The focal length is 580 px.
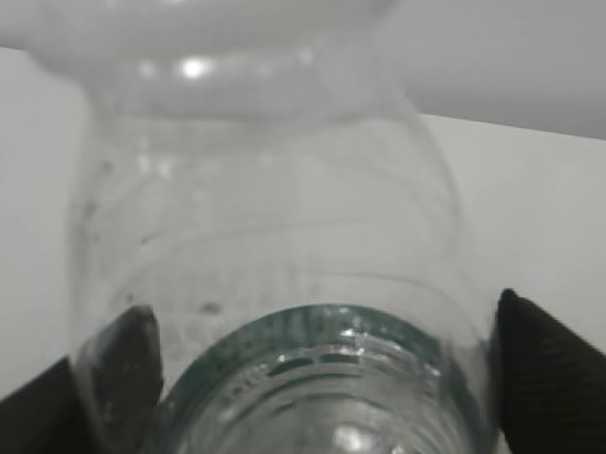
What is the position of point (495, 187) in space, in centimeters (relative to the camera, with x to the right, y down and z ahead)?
(9.0, -1.8, 26.6)

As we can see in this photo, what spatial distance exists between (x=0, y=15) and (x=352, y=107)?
0.31 m

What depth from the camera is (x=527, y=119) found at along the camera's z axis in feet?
1.07

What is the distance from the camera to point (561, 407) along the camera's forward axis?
0.09m

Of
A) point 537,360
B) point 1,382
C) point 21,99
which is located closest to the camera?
point 537,360

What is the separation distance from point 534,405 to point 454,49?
0.26m

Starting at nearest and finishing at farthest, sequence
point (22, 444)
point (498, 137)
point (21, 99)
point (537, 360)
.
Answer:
1. point (22, 444)
2. point (537, 360)
3. point (498, 137)
4. point (21, 99)

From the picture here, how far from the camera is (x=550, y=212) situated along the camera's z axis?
24.8 cm

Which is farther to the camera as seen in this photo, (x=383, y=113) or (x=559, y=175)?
(x=383, y=113)

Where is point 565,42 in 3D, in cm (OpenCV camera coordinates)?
(13.4, -9.4, 28.9)

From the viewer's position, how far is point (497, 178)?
0.27m

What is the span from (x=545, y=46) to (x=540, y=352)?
0.806 ft

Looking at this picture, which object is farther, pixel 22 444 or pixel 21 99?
pixel 21 99

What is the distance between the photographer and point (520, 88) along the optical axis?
1.038ft

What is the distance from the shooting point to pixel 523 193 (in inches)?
10.22

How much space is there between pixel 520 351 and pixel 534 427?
0.042 ft

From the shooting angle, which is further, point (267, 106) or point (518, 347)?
point (267, 106)

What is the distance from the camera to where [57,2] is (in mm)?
418

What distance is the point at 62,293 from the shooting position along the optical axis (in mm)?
263

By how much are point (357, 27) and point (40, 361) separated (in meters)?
0.24

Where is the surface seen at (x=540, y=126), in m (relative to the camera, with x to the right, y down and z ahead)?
(0.137, -0.058, 0.325)

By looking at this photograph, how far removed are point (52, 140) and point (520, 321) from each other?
0.33m

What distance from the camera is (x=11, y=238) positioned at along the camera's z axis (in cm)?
29.6
